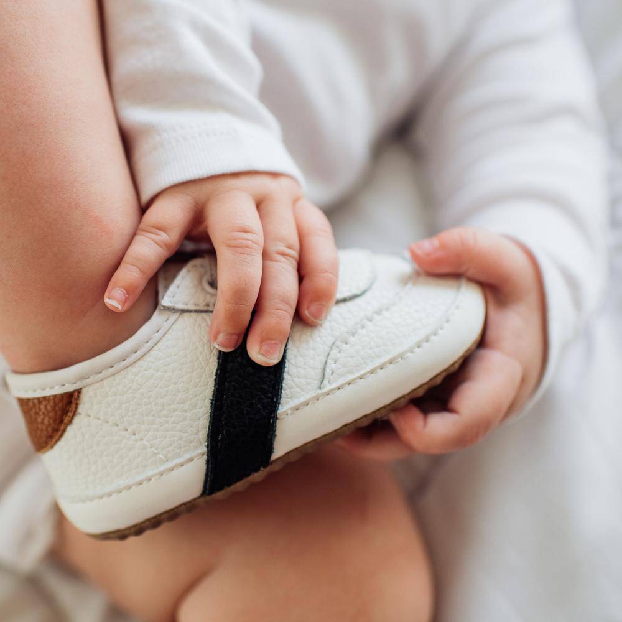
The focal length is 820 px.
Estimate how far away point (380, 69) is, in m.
0.30
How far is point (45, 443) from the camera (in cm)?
21.8
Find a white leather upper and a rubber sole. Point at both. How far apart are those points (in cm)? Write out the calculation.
White leather upper: at (182, 366), depth ≈ 20.9 cm
Rubber sole: at (285, 457), depth ≈ 21.5 cm
Offset in the image plane ≈ 3.6 cm
Depth offset = 21.5 - 20.9 = 0.6 cm
Straight-line distance = sqrt(offset in the image plane^2 + depth offset^2) = sqrt(3.6^2 + 0.6^2) = 3.6 cm
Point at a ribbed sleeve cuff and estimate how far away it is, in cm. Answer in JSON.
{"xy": [207, 156], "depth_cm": 21.8}
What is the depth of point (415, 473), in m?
0.29
